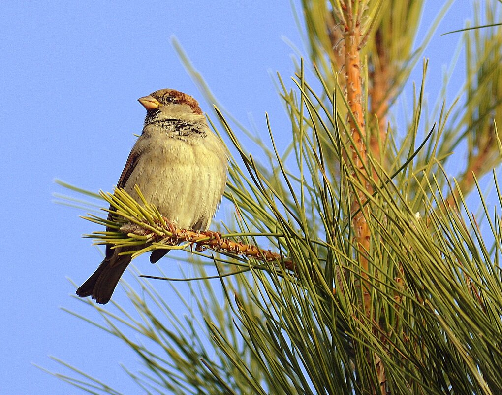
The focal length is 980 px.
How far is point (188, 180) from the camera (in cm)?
69.8
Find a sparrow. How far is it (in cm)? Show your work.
Pixel: (168, 176)
Edges: (103, 303), (198, 104)
Apparent span = √((198 - 103)² + (303 - 104)²) = 221 px
Real span ≈ 16.1 cm
Distance = focal length × real span / apparent span = 980 × 16.1 / 221 = 71.4 cm
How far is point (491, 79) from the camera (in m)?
0.616
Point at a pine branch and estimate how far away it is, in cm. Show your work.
Pixel: (165, 232)
Edges: (82, 217), (293, 264)
Apparent span = √((293 - 82)² + (264 - 217)²) = 216 px
Real span ≈ 11.5 cm
Distance = focal length × real span / apparent span = 980 × 11.5 / 216 = 52.2 cm
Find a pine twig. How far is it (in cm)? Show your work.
Pixel: (203, 242)
Edges: (121, 227), (293, 264)
Apparent span = √((293 - 121)² + (264 - 227)²) = 176 px
Real span ≈ 9.5 cm
Distance = focal length × real span / apparent span = 980 × 9.5 / 176 = 52.9 cm
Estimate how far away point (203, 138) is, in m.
0.715
